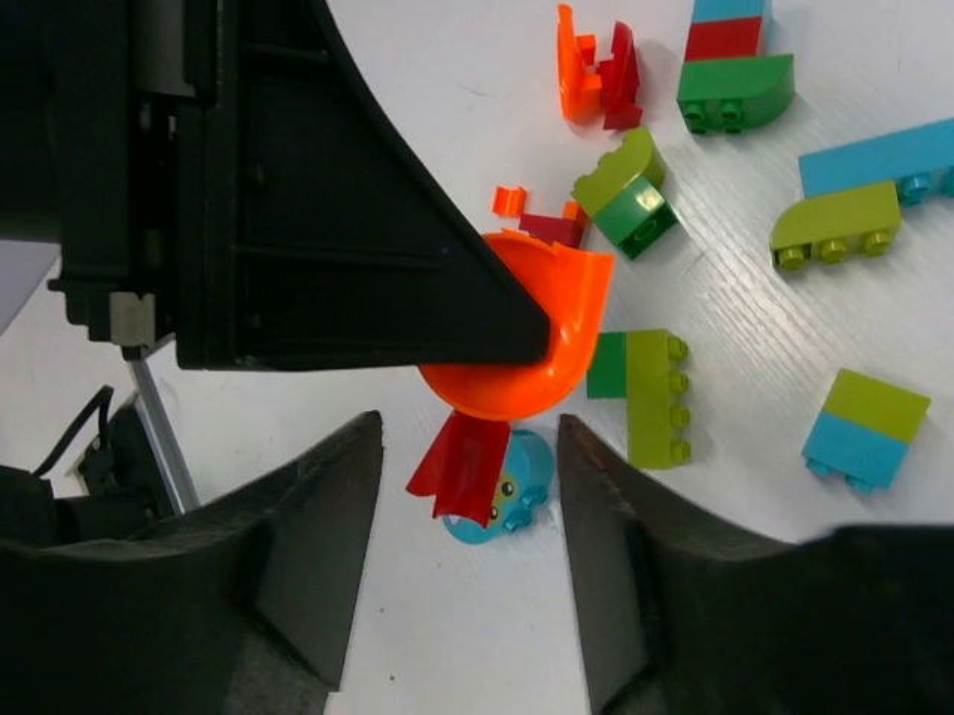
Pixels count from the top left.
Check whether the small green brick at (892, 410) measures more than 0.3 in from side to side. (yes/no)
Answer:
Yes.
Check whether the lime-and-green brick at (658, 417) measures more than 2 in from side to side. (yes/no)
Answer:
No.
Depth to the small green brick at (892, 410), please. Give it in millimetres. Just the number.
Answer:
220
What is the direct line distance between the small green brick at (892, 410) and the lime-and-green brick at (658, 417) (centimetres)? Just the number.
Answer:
8.8
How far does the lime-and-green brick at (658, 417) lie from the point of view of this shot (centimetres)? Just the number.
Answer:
26.2
